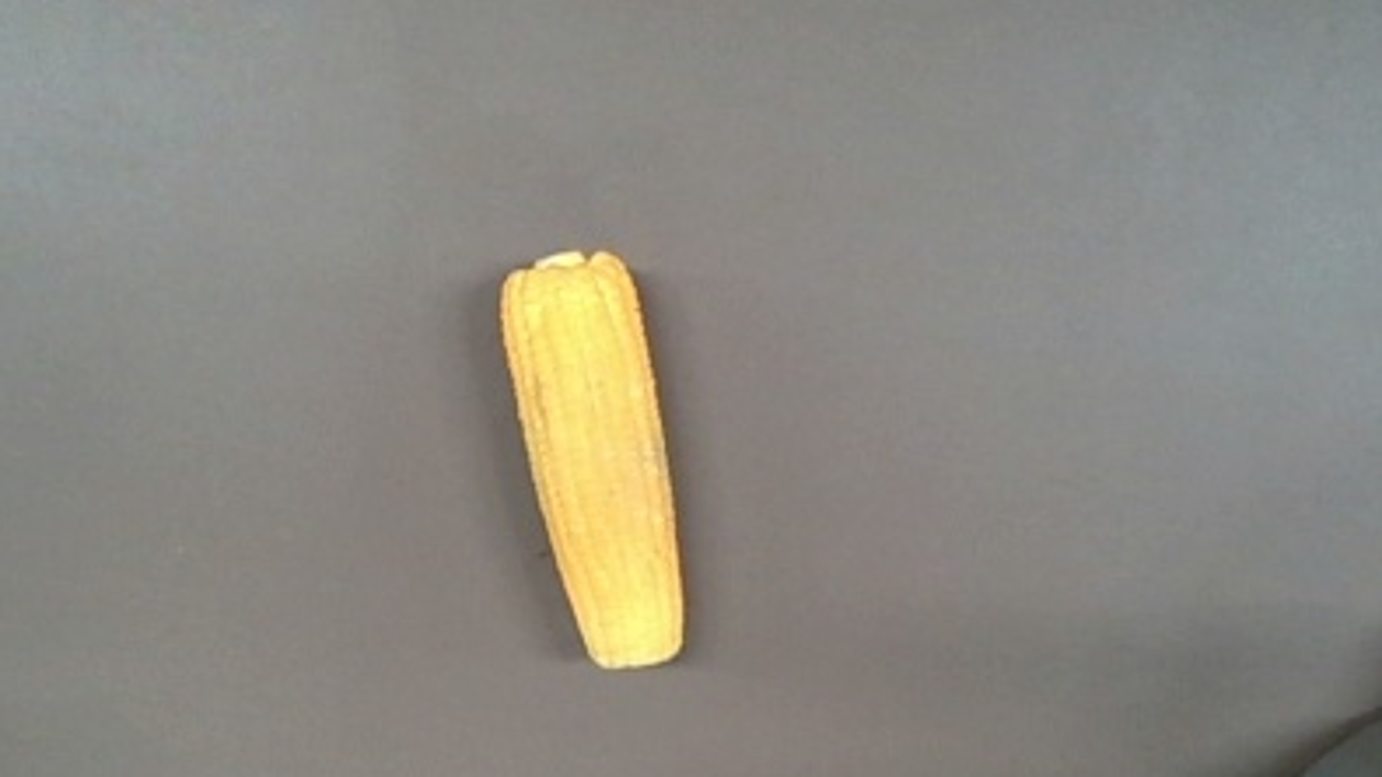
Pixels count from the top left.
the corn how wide 0.048 m
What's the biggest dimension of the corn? 0.153 m
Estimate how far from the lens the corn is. 0.475 m
